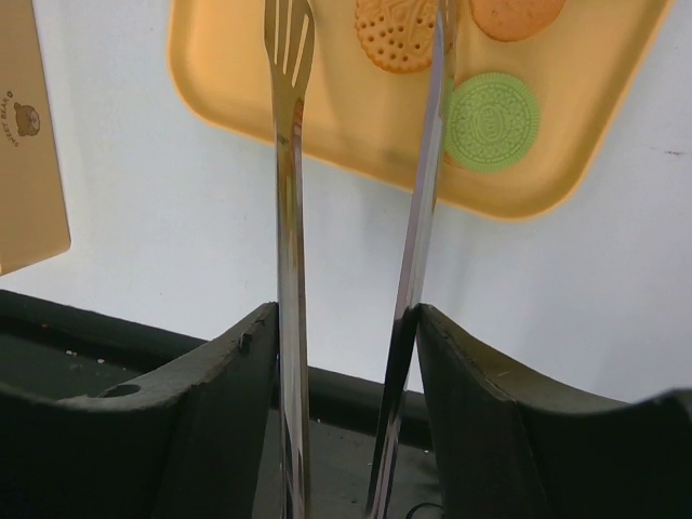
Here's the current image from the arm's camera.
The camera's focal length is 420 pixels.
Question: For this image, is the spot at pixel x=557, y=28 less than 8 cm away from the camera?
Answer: No.

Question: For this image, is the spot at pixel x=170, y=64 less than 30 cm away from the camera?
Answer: Yes.

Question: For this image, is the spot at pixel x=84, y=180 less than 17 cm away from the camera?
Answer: No.

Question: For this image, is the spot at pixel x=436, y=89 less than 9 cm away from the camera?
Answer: No.

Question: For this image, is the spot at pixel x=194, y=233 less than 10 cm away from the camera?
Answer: No.

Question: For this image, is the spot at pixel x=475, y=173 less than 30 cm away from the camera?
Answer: Yes.

